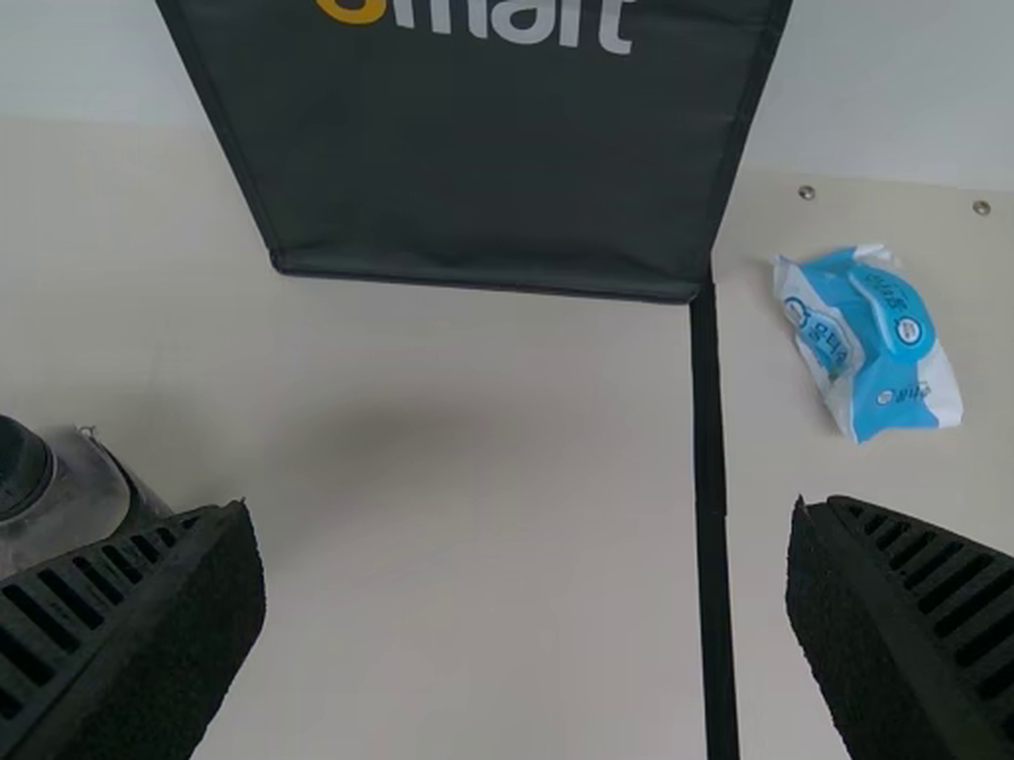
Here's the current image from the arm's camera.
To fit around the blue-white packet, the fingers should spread 8.0cm.
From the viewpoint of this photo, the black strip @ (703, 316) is 53.5cm away.
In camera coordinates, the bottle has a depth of 29.3cm.
